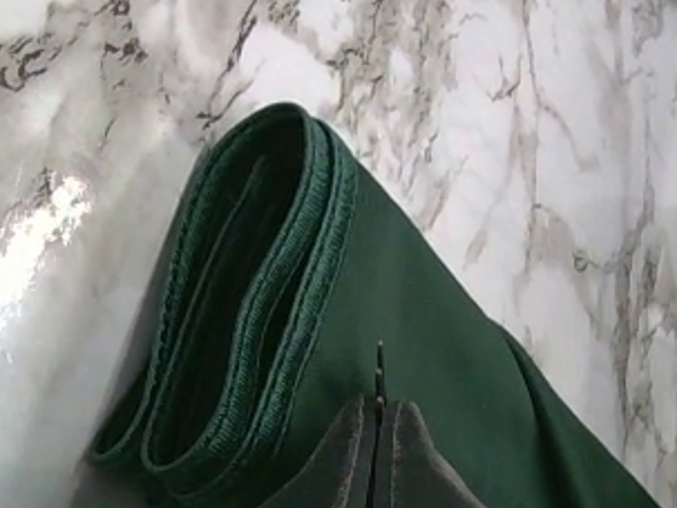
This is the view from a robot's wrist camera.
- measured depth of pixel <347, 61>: 0.216m
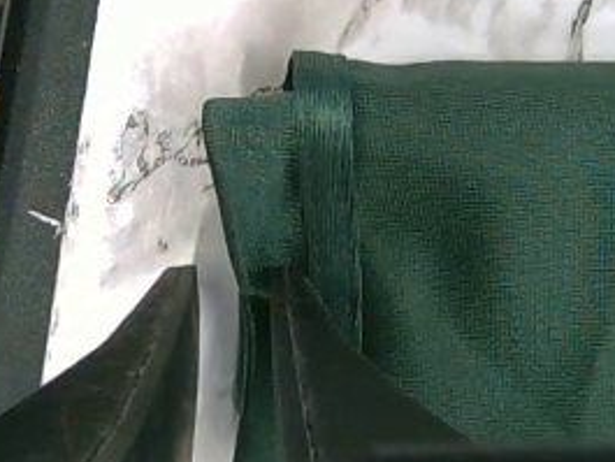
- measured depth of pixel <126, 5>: 0.145m
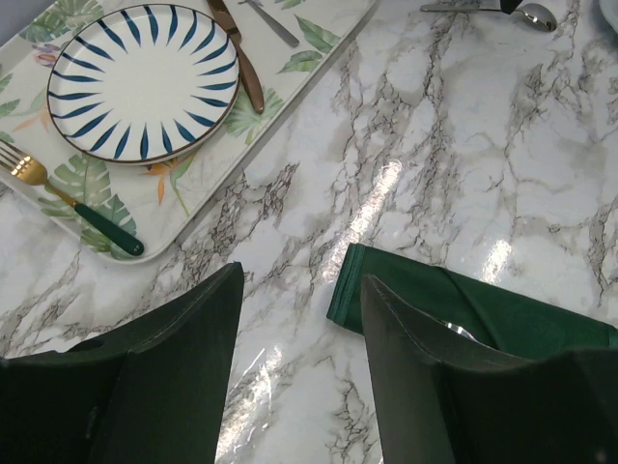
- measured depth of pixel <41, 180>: 0.378m
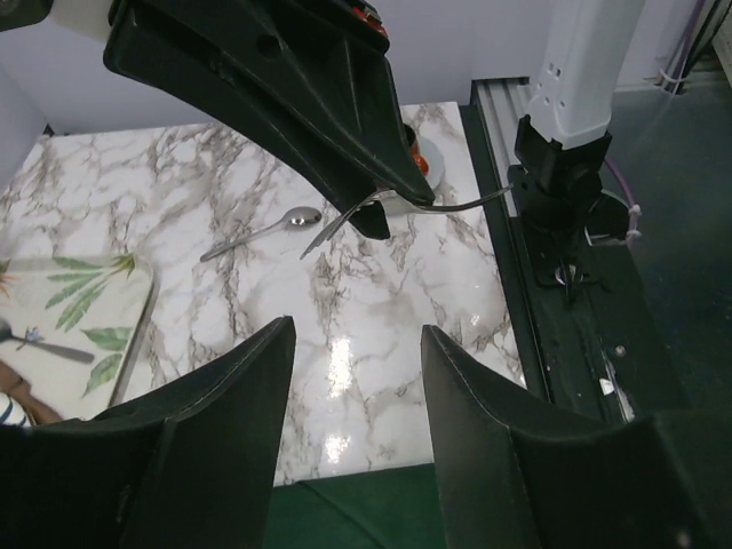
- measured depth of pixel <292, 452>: 0.419m
